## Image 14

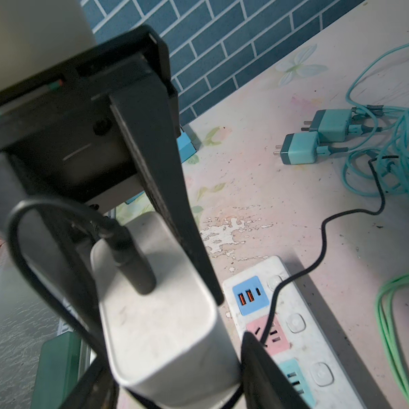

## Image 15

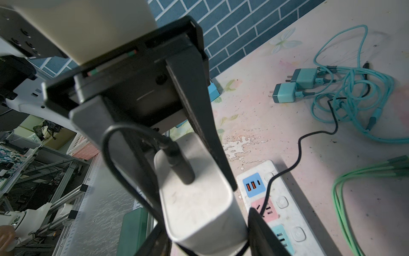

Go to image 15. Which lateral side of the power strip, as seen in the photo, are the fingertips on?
left
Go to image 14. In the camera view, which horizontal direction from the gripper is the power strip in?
right
